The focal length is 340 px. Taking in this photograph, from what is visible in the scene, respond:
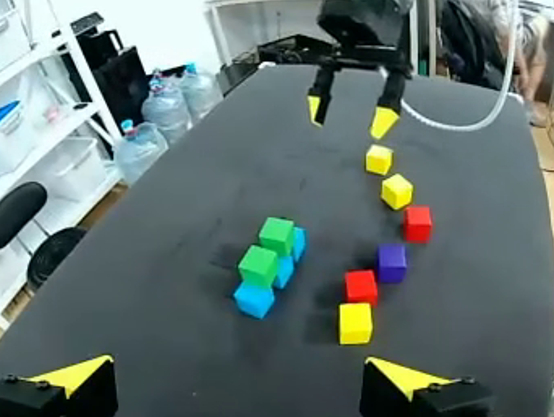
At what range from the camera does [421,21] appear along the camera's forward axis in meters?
2.225

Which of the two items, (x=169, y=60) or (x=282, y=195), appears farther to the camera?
(x=169, y=60)

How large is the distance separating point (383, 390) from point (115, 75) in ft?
6.565

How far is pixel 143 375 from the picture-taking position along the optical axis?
1.042ft

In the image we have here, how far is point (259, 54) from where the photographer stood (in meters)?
2.732

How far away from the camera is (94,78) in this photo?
5.069 feet

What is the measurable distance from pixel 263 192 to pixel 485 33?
4.070 ft

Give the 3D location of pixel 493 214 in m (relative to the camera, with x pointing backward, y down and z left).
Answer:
(-0.410, 0.002, -0.305)

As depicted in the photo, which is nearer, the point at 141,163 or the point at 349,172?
the point at 349,172

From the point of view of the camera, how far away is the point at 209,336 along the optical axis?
347mm

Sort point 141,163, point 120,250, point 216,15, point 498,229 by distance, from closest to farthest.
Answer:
point 498,229 → point 120,250 → point 141,163 → point 216,15

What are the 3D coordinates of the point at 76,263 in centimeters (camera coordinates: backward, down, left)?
(-45.7, 8.1, 30.8)

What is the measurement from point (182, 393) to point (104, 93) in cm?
177.9

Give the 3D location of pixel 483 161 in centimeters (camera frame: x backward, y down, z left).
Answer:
(-49.3, -8.4, -34.7)

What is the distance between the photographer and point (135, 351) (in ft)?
1.120

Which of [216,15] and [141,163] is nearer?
[141,163]

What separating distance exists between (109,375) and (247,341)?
0.265m

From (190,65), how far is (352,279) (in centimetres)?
198.8

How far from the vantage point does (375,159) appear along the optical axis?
48.9 cm

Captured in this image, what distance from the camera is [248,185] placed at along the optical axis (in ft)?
1.723

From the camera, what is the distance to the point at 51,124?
1.448 meters

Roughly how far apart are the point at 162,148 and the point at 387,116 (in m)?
1.361

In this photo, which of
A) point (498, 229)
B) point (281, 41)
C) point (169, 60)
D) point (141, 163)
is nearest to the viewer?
point (498, 229)
